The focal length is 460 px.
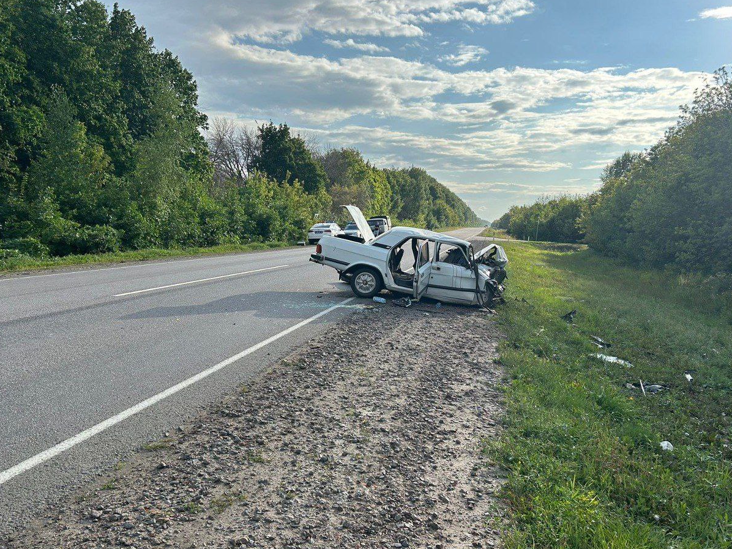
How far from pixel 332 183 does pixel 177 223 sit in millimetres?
54054

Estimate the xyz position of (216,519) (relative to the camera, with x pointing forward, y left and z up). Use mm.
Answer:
(3068, 984, -1613)

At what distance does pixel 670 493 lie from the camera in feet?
12.9

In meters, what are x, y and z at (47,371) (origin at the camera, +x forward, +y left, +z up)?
(5.49, 3.80, -1.16)

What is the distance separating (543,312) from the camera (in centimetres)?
1205

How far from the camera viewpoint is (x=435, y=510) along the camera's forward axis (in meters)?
3.37

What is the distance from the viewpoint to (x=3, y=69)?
1943 cm

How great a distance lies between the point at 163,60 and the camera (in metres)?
34.7

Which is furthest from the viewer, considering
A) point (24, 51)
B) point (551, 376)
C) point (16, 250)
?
point (24, 51)

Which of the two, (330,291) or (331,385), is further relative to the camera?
(330,291)

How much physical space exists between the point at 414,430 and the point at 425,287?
22.2 feet

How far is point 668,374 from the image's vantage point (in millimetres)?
8026

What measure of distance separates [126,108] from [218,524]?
109 feet

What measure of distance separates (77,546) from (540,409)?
14.7 feet

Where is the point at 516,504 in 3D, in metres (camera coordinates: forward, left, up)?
(3.52, -1.12, -1.72)

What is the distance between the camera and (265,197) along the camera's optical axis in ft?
129

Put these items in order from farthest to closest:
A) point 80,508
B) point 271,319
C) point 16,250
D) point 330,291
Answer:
point 16,250 > point 330,291 > point 271,319 > point 80,508

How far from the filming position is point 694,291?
18.8 meters

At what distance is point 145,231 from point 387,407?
21.9 m

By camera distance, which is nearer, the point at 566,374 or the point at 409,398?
the point at 409,398

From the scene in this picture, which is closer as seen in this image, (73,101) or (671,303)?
(671,303)

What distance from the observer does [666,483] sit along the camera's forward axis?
408 centimetres

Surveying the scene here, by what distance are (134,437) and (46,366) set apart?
2.43 m
